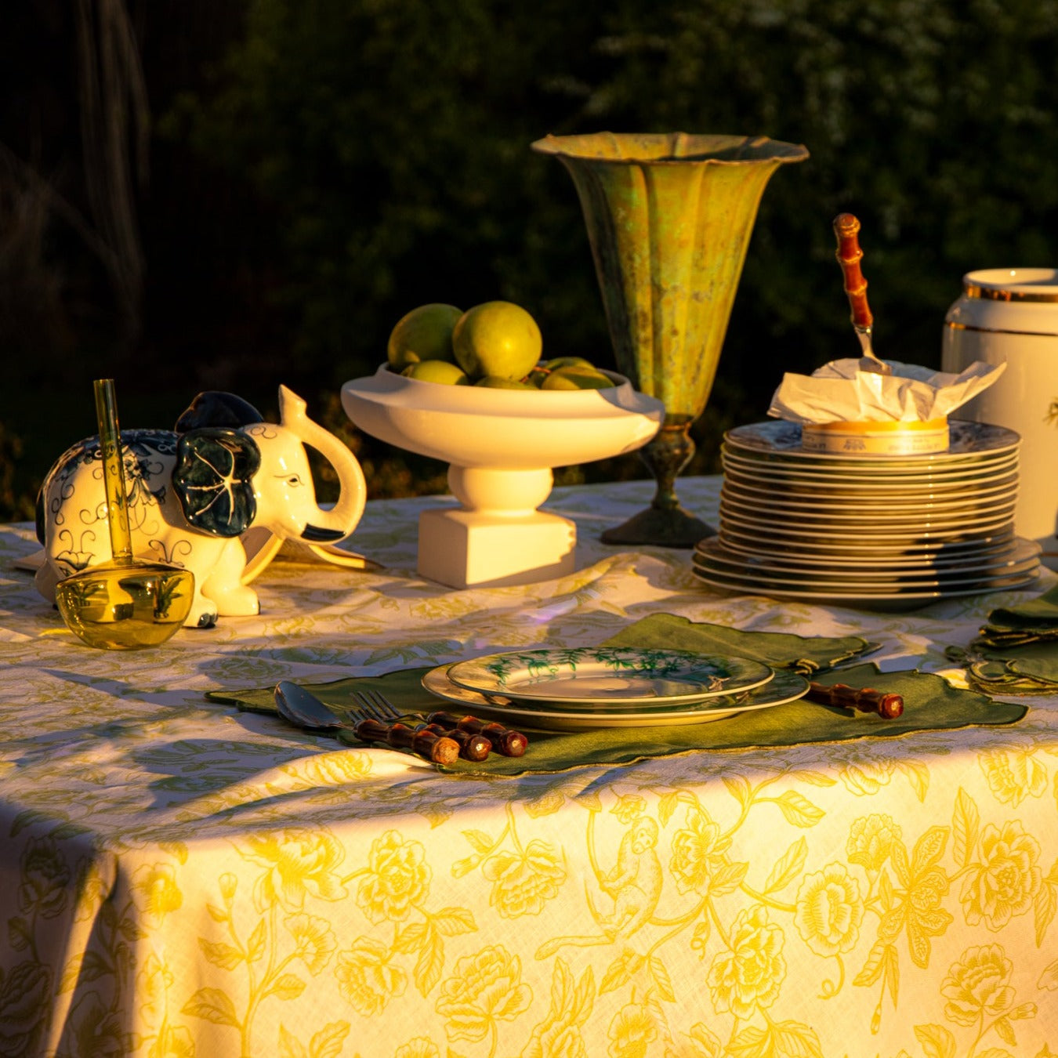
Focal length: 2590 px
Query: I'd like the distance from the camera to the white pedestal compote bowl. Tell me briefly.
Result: The depth is 207 centimeters.
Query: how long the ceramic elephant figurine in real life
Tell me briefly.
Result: About 24 centimeters, I think.
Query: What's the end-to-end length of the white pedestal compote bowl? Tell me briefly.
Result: It comes to about 23 centimeters.
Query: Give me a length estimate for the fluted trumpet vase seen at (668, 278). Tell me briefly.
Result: close to 35 centimeters
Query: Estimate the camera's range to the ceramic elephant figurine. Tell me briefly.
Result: Estimated at 188 centimeters.
